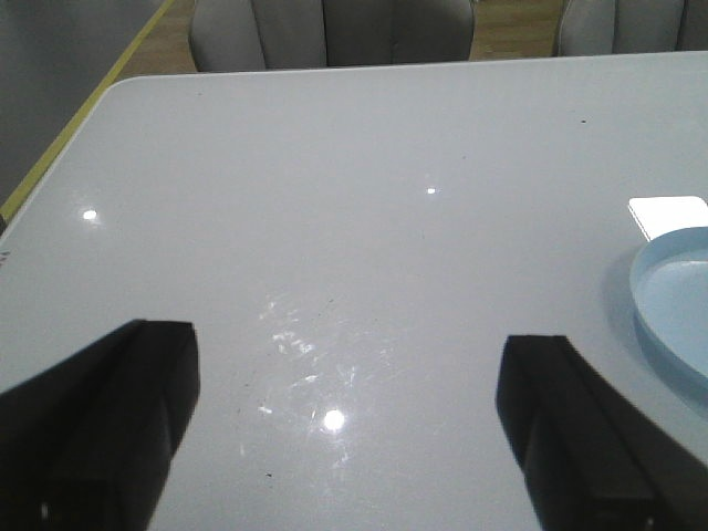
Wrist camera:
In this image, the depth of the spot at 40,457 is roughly 7 centimetres.
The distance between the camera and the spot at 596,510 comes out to 7 centimetres.
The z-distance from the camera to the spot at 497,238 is 51 centimetres.
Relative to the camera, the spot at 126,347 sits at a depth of 10 centimetres.
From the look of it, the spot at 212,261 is 50 centimetres from the camera.
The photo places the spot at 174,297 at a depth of 47 centimetres.
